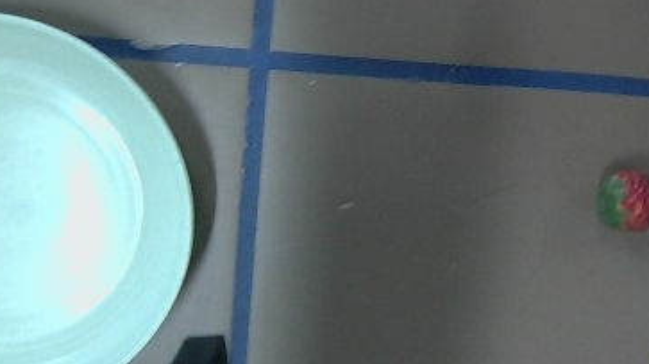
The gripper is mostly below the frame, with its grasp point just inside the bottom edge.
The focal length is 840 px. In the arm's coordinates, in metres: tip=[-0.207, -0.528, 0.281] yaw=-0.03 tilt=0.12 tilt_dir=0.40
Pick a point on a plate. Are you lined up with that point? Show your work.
Plate: pixel (13, 204)
Where the gripper would land: (393, 139)
Error right in the image ≈ -0.193 m
Error up in the image ≈ -0.026 m
Image right, in the arm's axes = (cos(yaw), sin(yaw)) = (cos(-0.03), sin(-0.03)) = (1.000, -0.030)
Image up, in the arm's axes = (-sin(yaw), cos(yaw)) = (0.030, 1.000)
Move = error right * image right + error up * image up = -0.193 * (1.000, -0.030) + (-0.026) * (0.030, 1.000) = (-0.194, -0.020) m
Goal = tip + move = (-0.207, -0.528) + (-0.194, -0.020) = (-0.401, -0.548) m
Distance to move = sqrt((-0.194)^2 + (-0.020)^2) = 0.195 m
Lined up (within 0.02 m)? 0.195 >= 0.02, so no
